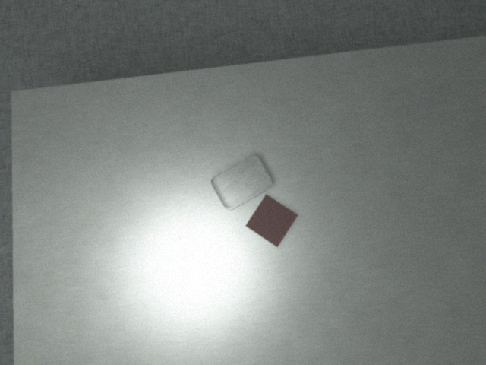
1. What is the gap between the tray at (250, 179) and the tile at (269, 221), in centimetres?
0.6 centimeters
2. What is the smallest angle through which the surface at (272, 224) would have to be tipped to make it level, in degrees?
0 degrees
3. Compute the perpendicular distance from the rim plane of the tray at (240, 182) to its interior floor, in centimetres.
1.2 centimeters
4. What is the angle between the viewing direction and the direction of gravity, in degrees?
9 degrees
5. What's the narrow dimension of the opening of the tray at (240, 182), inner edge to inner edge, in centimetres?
7.6 centimeters
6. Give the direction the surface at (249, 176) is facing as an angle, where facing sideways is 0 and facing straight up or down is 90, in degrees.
90 degrees
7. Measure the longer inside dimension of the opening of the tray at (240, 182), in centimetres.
11.1 centimeters
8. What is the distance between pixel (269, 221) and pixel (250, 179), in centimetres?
9.8 centimeters
